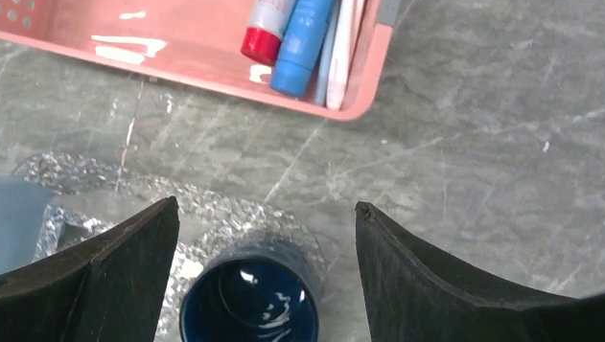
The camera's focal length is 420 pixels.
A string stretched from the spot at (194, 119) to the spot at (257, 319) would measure 174mm.
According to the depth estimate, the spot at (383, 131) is 346mm from the camera.
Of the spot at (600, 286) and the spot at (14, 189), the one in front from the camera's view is the spot at (14, 189).
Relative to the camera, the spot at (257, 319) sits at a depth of 340mm.
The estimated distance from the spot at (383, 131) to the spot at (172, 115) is 179mm.
